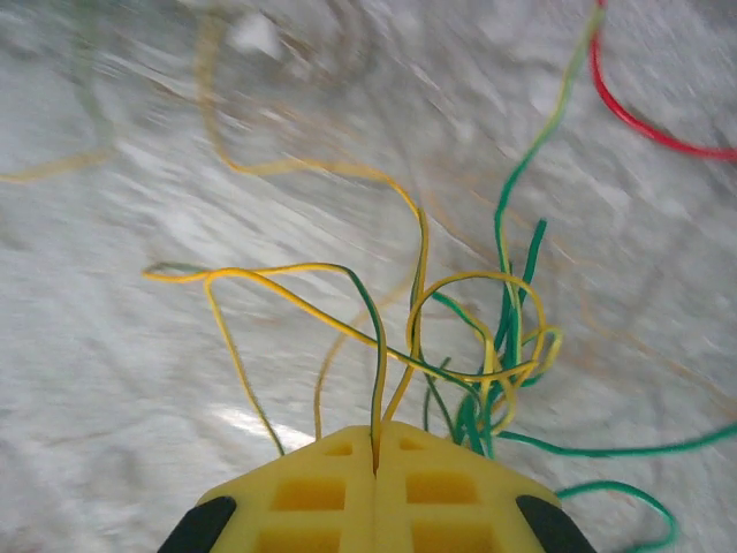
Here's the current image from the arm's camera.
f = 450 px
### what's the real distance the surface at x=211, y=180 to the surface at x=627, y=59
Approximately 176 mm.

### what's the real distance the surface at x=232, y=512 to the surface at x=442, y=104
Approximately 163 mm.

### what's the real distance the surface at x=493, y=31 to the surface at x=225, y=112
Approximately 119 mm.

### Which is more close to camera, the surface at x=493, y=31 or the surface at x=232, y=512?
the surface at x=232, y=512

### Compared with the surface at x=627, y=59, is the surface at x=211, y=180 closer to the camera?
no

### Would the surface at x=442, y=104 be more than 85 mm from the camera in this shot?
yes

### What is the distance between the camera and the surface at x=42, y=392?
It's 230 mm away.

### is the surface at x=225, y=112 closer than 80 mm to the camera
no

